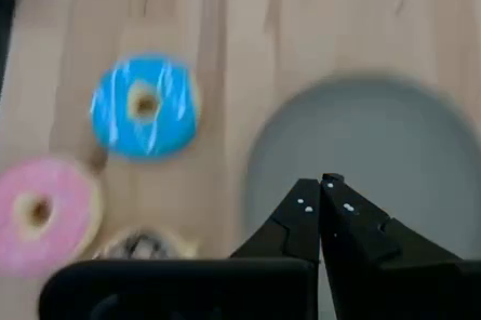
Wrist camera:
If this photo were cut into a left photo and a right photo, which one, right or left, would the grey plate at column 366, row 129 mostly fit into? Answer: Right
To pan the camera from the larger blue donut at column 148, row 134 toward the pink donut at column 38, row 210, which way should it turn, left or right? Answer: Left
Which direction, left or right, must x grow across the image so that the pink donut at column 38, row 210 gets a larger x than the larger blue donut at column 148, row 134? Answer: Left
